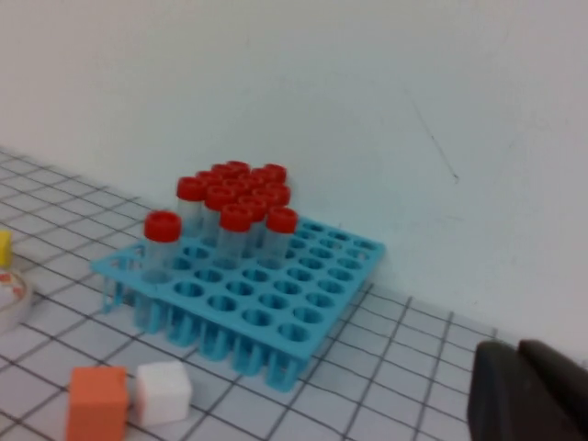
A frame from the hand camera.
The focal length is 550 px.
Operator: What's the distance from my viewpoint to the surface at <117, 266>?
A. 0.729 meters B. 1.082 meters C. 0.491 meters
Robot: C
Operator: What's the distance from my viewpoint to the surface at <72, 118>?
A. 1.729 meters B. 0.796 meters
Robot: B
Operator: What's the distance from my viewpoint to the surface at <259, 353>?
A. 0.454 meters B. 0.667 meters
Robot: A
Operator: What's the distance from my viewpoint to the surface at <69, 154>?
A. 1.277 meters B. 0.522 meters C. 0.817 meters D. 1.996 meters
Robot: C
Operator: What's the distance from my viewpoint to the surface at <224, 122>?
A. 0.354 meters B. 0.706 meters
Robot: B
Operator: What's the distance from my viewpoint to the surface at <488, 301>?
A. 1.390 meters B. 0.643 meters C. 3.005 meters
Robot: B
Operator: Is the surface at <269, 367> nearer than 0.29 meters to the camera or not?
A. Yes B. No
Robot: B
